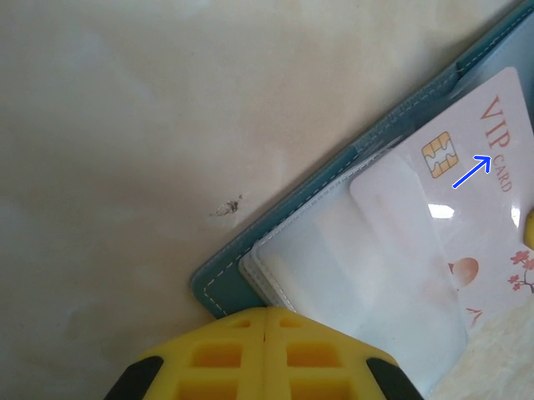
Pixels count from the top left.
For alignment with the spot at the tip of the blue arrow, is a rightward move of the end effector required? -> Yes.
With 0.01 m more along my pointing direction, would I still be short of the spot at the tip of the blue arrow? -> Yes.
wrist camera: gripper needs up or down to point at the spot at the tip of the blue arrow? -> Up.
